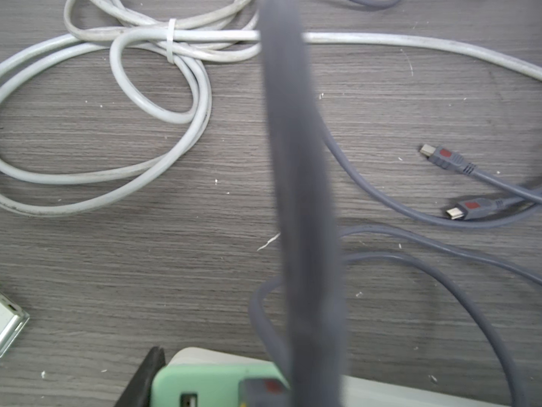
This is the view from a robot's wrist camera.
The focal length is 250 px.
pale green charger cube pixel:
(208, 385)
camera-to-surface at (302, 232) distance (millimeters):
172
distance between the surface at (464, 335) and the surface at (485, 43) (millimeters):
224
